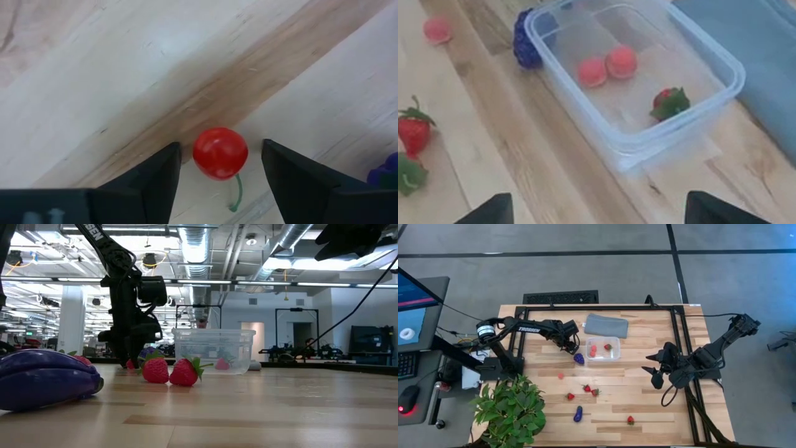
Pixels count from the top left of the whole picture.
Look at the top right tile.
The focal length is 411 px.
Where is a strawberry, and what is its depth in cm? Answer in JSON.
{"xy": [668, 102], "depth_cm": 36.4}
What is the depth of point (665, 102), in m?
0.365
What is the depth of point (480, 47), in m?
0.480
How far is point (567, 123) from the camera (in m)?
0.402
